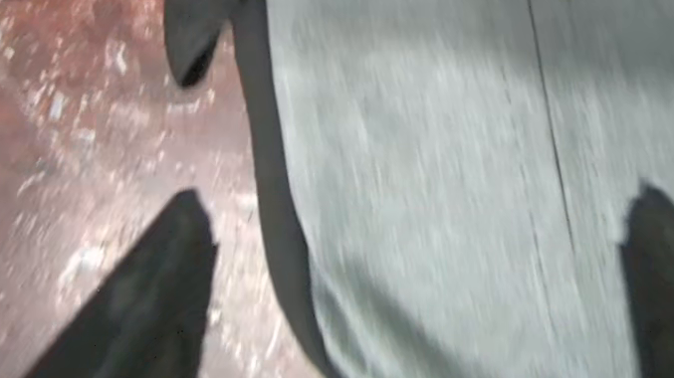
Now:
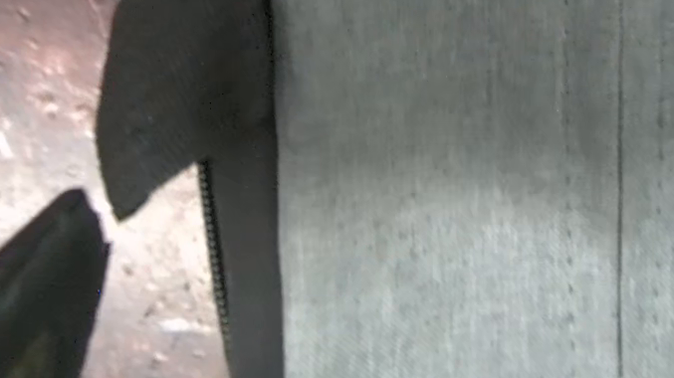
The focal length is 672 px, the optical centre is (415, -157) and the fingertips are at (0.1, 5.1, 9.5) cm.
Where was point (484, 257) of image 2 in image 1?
[438, 96]
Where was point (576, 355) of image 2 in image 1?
[525, 177]
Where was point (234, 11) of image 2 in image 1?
out of view
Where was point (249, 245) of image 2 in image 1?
[257, 85]
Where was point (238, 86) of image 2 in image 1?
out of view
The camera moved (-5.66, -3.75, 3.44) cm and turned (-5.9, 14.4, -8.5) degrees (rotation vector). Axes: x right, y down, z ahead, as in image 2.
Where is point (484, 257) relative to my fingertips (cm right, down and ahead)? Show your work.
Match in image 1: (438, 96)
Lens distortion: small
Corrected for the turn = (438, 96) rotated by (5.9, -14.4, 8.5) degrees = (236, 14)
Disparity in x = 236 − 484 = -248 px
Pixels from centre = 236 − 415 = -179 px
Depth = (focal length × move right − pixels from centre × move ahead) / disparity = (672 × (-5.66) − (-179) × 3.44) / (-248) = (-3803.52 − (-615.76)) / (-248) = -3187.76 / (-248) = 12.9 cm
Right of the camera ≈ 1.3 cm
Down from the camera ≈ 7.5 cm
Offset = (right, down, depth) − fingertips = (1.3, 7.5, 12.9) − (0.1, 5.1, 9.5) = (1.2, 2.4, 3.4) cm
Between the fingers? no
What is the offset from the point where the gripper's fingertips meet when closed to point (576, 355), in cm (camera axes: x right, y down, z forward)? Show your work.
Match in image 1: (525, 177)
Lens distortion: small
Corrected for the turn = (525, 177) rotated by (5.9, -14.4, 8.5) degrees = (311, 94)
Disparity in x = 311 − 576 = -265 px
Pixels from centre = 311 − 415 = -104 px
Depth = (focal length × move right − pixels from centre × move ahead) / disparity = (672 × (-5.66) − (-104) × 3.44) / (-265) = (-3803.52 − (-357.76)) / (-265) = -3445.76 / (-265) = 13.0 cm
Right of the camera ≈ 3.1 cm
Down from the camera ≈ 9.3 cm
Offset = (right, down, depth) − fingertips = (3.1, 9.3, 13.0) − (0.1, 5.1, 9.5) = (3.0, 4.2, 3.5) cm
Between the fingers? no
